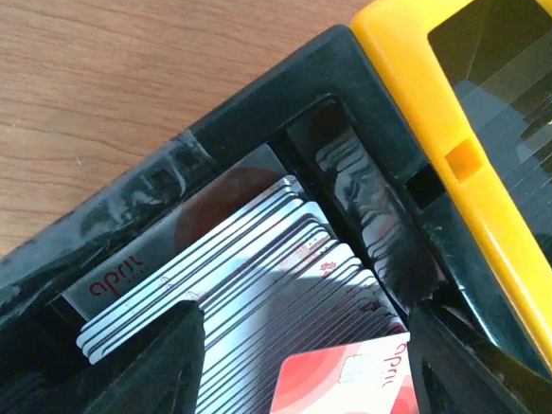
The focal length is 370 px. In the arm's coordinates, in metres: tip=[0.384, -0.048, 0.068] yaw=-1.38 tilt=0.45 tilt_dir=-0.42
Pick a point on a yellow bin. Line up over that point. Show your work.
Yellow bin: pixel (392, 29)
Going straight down, the gripper lands at: (278, 283)
Gap right in the image: about 0.011 m
Gap up in the image: about 0.066 m
Image right, in the arm's axes = (cos(yaw), sin(yaw)) = (cos(-1.38), sin(-1.38)) = (0.190, -0.982)
Image up, in the arm's axes = (-sin(yaw), cos(yaw)) = (0.982, 0.190)
Move = gap right * image right + gap up * image up = 0.011 * (0.190, -0.982) + 0.066 * (0.982, 0.190) = (0.067, 0.002) m
New position = tip + move = (0.384, -0.048) + (0.067, 0.002) = (0.451, -0.046) m
Distance to move = sqrt(0.067^2 + 0.002^2) = 0.067 m
Already lined up (within 0.02 m)? 0.067 >= 0.02, so no
